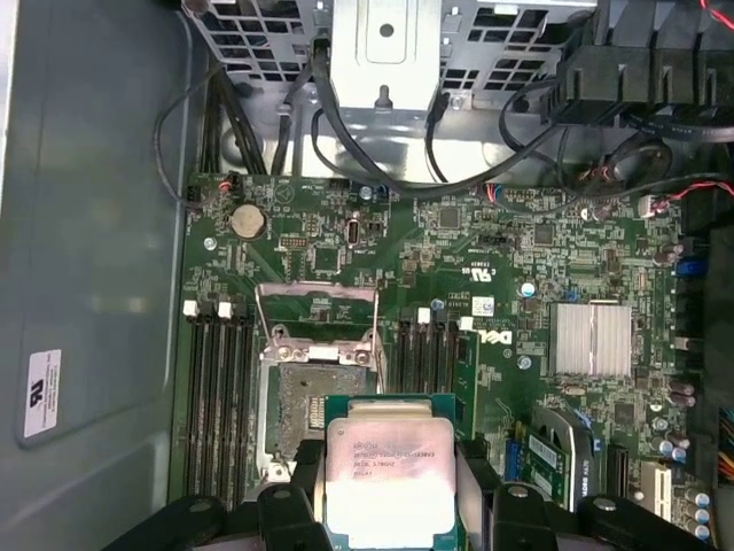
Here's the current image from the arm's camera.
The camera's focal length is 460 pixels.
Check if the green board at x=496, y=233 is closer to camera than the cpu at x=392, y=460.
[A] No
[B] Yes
A
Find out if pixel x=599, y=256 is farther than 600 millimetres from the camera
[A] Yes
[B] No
B
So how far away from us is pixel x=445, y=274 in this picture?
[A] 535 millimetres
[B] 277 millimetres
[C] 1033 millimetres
B
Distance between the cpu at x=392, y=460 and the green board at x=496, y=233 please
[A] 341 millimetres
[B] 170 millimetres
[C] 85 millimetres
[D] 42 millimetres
B
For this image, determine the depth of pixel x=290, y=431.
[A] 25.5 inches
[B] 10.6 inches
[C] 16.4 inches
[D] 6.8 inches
B
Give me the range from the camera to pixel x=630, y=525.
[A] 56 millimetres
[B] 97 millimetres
B
